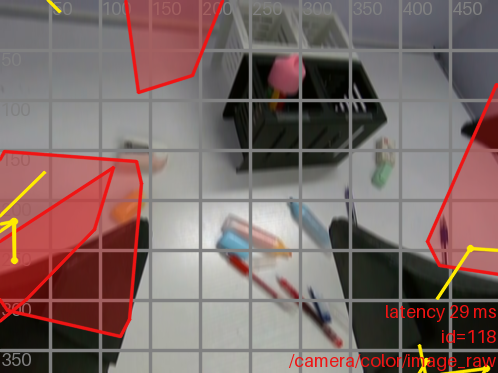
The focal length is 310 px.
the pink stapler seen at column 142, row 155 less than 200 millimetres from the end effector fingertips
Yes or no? no
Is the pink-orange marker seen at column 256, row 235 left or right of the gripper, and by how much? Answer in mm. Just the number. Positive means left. -13
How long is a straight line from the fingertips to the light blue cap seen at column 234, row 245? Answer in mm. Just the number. 255
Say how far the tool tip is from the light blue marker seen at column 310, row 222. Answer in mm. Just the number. 322
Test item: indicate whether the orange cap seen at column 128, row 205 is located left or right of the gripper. left
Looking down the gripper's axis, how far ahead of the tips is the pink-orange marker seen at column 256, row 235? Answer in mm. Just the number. 133
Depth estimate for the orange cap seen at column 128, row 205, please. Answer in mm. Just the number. 376
